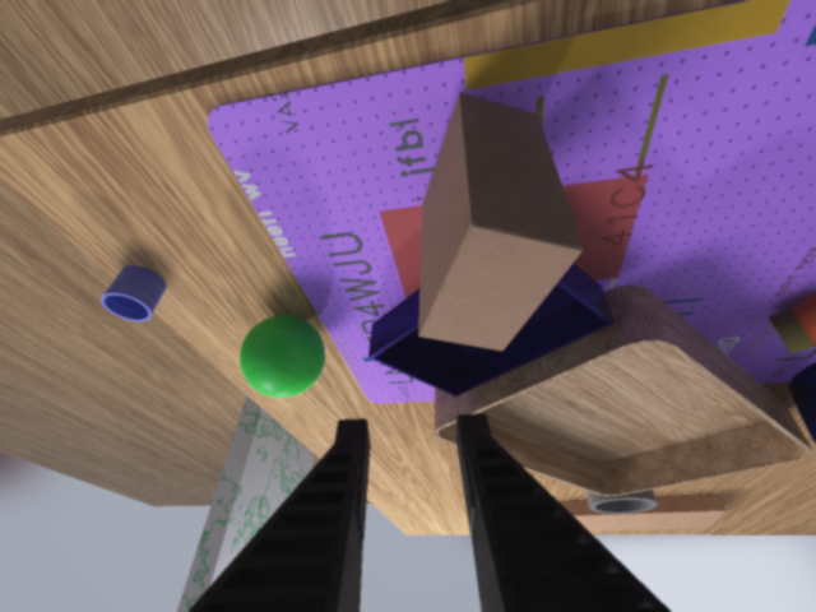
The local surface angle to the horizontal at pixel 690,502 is 90°.
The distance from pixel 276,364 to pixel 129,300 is 13.3 centimetres.
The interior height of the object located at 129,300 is 2.4 centimetres.
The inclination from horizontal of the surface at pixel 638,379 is 0°.
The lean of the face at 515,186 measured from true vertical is 0°.
